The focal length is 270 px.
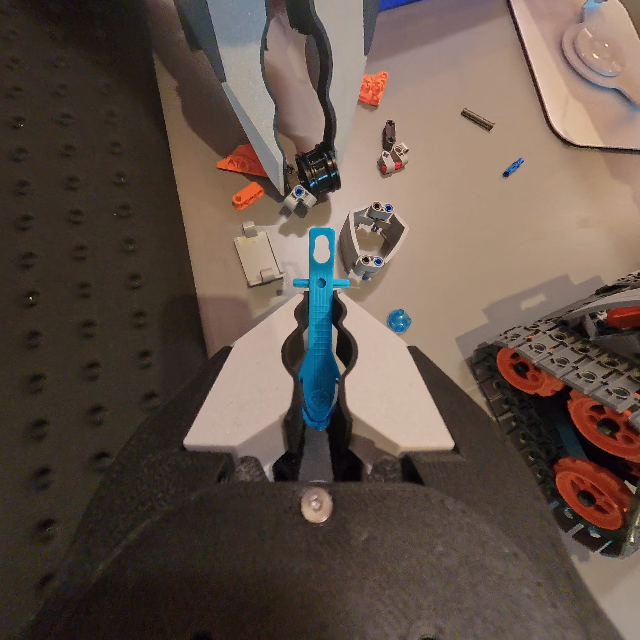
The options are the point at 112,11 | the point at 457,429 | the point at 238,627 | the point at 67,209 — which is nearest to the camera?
the point at 238,627

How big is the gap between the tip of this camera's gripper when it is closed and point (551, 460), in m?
0.19

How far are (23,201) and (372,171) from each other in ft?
0.72

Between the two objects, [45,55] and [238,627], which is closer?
[238,627]

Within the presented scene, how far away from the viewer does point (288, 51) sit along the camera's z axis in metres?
0.23

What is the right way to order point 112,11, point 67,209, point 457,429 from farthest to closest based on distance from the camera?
point 112,11
point 67,209
point 457,429

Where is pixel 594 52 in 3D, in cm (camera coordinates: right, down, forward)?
(28.4, -27.7, 27.8)

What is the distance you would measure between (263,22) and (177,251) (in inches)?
4.63

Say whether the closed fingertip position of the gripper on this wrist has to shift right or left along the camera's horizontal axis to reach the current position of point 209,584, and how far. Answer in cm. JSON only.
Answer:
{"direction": "left", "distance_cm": 1.7}

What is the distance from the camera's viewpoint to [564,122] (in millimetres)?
259

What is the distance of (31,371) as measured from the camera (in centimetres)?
12.8

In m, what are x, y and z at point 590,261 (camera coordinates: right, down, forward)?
(0.232, -0.050, 0.230)

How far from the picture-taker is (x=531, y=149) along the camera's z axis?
24.9 cm

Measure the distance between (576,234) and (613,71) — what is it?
201 mm

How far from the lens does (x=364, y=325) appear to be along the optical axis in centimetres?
10.5

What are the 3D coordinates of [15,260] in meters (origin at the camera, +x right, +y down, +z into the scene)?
(-0.156, -0.031, 0.138)

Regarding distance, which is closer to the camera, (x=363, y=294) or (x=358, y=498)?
(x=358, y=498)

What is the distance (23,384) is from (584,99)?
1.652 ft

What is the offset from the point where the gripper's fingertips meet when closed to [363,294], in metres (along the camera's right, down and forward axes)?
(0.030, -0.003, 0.036)

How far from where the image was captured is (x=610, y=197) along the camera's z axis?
252 mm

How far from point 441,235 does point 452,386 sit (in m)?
0.17

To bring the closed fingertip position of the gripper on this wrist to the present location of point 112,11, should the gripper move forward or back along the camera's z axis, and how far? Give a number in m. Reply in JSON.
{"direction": "forward", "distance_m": 0.029}

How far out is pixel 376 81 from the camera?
21.5 centimetres

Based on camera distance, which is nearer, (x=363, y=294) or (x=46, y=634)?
(x=46, y=634)

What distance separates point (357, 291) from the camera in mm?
189

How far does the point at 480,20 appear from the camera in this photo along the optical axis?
0.28 meters

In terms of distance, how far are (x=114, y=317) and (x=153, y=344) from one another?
0.02 meters
